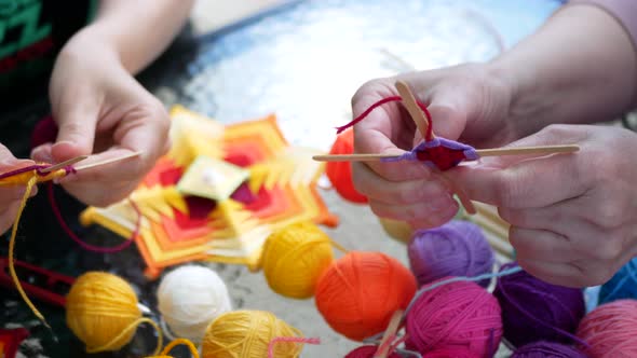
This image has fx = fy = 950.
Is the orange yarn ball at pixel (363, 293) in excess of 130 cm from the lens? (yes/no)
No

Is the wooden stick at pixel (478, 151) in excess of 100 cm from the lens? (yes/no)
No

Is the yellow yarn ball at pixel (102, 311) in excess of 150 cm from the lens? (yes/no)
No

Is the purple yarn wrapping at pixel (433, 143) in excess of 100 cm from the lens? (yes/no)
No

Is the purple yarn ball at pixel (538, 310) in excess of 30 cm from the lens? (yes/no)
Yes

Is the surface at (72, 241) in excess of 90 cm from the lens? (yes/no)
No

